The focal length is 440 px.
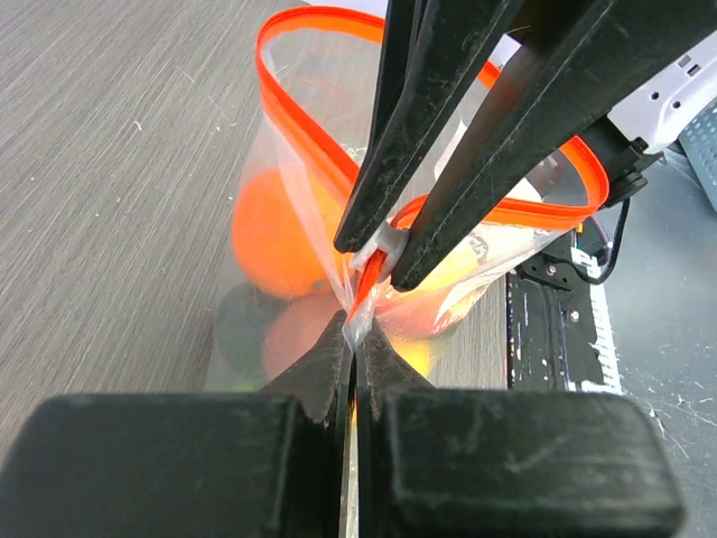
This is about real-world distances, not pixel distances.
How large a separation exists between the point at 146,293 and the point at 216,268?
57 mm

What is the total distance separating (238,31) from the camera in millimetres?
526

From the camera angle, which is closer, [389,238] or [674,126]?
[389,238]

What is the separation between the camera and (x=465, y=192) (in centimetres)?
8.8

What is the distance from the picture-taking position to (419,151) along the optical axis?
86 mm

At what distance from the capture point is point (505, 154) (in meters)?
0.08

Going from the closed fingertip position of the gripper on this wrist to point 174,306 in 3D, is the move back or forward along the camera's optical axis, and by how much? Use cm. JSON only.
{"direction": "forward", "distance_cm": 18.4}

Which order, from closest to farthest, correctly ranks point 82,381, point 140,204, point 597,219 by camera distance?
point 82,381
point 140,204
point 597,219

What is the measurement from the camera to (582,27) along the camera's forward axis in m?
0.07

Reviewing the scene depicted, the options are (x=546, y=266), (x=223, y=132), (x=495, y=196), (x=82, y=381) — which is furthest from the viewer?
(x=546, y=266)

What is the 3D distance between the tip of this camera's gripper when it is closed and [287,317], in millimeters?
214

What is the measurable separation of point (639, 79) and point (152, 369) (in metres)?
0.32

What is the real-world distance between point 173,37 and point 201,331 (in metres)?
0.35

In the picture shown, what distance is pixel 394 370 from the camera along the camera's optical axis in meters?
0.09

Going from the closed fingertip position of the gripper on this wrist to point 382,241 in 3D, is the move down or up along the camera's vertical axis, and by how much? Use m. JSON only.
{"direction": "up", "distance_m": 0.024}

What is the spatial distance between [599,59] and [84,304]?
0.34m

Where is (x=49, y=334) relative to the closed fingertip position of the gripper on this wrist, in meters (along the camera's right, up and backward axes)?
(-0.208, -0.026, -0.146)

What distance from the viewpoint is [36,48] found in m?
0.41

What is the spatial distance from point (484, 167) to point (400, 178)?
1.7 cm

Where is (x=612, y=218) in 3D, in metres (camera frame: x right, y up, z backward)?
(0.342, 0.072, -0.589)

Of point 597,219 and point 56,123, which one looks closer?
point 56,123

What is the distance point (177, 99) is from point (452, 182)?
43.2 cm

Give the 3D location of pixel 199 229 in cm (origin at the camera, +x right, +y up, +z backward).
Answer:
(-13.6, 3.6, -37.5)

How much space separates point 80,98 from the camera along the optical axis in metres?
0.40

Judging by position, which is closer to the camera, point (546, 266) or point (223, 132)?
point (223, 132)

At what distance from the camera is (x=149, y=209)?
1.207 ft

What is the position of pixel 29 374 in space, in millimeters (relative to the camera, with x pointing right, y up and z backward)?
(-212, -67, -280)
